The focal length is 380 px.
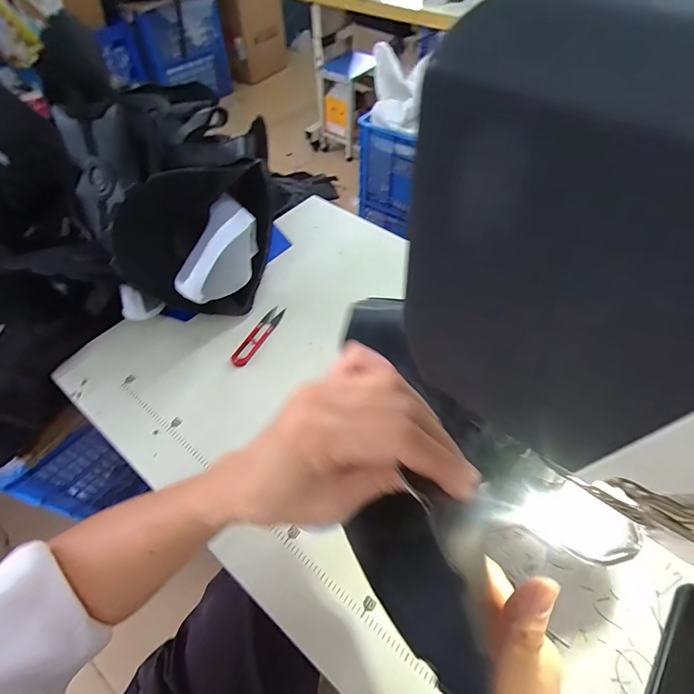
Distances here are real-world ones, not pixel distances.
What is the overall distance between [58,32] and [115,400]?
542 mm

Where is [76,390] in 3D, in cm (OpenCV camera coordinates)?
(-34.5, 5.6, 48.6)

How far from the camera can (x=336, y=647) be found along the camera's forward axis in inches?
14.02

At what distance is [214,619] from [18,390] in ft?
1.288

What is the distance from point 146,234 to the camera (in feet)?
1.476

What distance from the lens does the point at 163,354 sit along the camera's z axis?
52.9 centimetres

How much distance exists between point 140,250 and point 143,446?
23.3 cm

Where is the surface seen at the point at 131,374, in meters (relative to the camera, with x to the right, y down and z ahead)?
(-0.286, 0.037, 0.506)

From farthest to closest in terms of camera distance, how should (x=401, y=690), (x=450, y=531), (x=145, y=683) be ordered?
(x=145, y=683) → (x=401, y=690) → (x=450, y=531)

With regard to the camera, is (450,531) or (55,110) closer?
(450,531)

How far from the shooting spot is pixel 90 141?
0.477 meters

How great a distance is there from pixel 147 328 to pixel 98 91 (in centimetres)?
41.7

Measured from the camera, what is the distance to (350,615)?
1.205ft

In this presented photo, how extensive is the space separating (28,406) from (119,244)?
290 mm

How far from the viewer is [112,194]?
50.1 centimetres

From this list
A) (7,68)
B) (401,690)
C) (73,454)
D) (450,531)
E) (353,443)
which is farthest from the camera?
(7,68)

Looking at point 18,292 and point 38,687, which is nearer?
point 38,687

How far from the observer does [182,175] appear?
1.446ft

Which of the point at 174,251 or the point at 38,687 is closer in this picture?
the point at 38,687

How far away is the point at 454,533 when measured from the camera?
0.206 metres

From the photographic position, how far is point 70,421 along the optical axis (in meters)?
0.613

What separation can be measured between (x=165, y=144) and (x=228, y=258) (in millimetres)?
160

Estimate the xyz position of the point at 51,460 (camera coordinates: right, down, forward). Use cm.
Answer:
(-48.6, 18.7, 62.6)
